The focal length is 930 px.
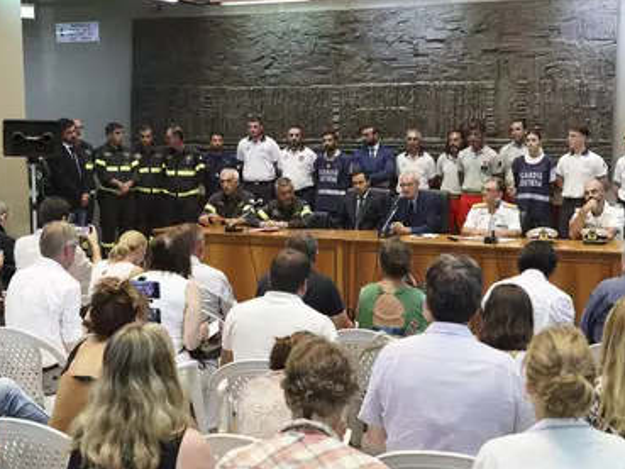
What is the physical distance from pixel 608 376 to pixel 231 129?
10505 mm

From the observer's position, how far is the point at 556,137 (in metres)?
10.9

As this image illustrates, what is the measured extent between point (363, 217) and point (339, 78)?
381 centimetres

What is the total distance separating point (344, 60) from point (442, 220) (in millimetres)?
4139

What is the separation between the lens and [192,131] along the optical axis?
1306cm

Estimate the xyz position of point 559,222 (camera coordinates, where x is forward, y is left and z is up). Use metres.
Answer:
(10.10, -2.70, 0.13)

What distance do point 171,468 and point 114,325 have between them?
102cm

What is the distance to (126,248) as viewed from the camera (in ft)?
17.2

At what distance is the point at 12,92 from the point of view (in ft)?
34.0

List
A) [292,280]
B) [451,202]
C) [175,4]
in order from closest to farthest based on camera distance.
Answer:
[292,280] < [451,202] < [175,4]

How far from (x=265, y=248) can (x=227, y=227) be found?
47 cm

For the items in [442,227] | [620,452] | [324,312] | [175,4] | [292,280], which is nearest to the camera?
[620,452]

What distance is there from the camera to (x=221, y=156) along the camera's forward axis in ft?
40.4

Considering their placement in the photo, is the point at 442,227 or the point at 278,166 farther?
the point at 278,166

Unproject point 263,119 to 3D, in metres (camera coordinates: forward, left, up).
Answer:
(12.56, 0.65, 1.54)

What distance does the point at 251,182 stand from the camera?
11564 mm

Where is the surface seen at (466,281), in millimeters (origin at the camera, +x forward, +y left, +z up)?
(3229, -537, -165)

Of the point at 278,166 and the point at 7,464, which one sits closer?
the point at 7,464

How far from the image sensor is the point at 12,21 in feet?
33.9

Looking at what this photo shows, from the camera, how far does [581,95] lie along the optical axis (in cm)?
1074

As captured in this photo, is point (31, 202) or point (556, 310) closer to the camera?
point (556, 310)

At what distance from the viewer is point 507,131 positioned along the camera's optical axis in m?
11.2

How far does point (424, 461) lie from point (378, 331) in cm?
206
